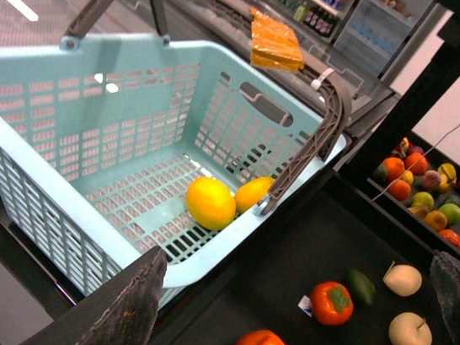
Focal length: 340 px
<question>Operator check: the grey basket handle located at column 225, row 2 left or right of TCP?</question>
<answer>left</answer>
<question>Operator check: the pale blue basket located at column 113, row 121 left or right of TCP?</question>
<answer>left</answer>
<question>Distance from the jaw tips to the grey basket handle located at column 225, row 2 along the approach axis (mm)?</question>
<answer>approx. 279 millimetres</answer>
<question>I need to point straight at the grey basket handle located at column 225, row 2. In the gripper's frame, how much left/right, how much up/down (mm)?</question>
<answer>left by 49 millimetres, up by 65 millimetres</answer>
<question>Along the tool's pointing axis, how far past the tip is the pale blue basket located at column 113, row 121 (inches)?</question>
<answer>approx. 14.1 inches</answer>
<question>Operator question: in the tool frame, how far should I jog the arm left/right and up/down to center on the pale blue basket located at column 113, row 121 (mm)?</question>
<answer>left by 218 millimetres, down by 75 millimetres</answer>
